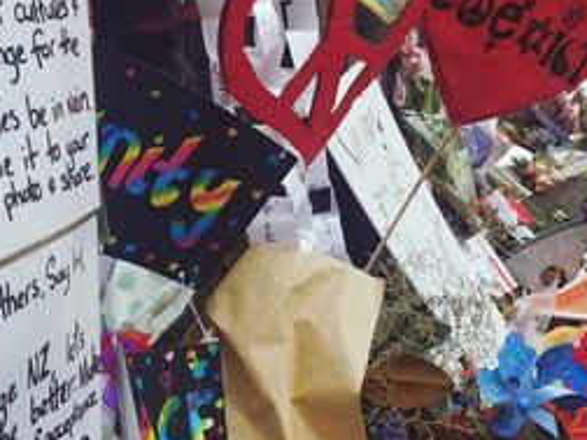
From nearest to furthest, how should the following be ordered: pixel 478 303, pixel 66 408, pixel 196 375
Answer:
1. pixel 66 408
2. pixel 196 375
3. pixel 478 303

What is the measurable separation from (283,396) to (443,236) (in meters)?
1.17

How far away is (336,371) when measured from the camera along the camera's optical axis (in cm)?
174

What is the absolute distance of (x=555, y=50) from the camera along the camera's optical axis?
2.31m

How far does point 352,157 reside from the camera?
2.52 metres

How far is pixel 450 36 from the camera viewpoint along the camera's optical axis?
2.24m

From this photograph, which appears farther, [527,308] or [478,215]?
[478,215]

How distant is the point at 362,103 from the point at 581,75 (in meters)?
0.54

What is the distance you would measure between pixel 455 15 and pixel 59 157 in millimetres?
1071

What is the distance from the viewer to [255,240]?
212cm

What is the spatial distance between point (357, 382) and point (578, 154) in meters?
3.22

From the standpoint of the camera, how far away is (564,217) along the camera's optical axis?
414 centimetres

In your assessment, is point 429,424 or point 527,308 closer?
point 429,424

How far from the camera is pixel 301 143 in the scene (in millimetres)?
1950

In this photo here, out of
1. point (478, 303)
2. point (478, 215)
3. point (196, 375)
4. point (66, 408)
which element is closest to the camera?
point (66, 408)

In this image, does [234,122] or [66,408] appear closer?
[66,408]

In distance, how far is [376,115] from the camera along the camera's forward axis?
2.75m

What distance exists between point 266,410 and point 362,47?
26.9 inches

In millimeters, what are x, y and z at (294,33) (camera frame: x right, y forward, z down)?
(3, 2590, -431)

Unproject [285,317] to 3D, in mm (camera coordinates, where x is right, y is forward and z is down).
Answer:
(-12, 1780, 154)

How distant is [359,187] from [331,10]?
0.63 metres

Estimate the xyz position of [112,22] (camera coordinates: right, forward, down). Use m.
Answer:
(-0.35, 2.22, -0.39)

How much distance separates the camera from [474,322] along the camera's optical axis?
2298 mm
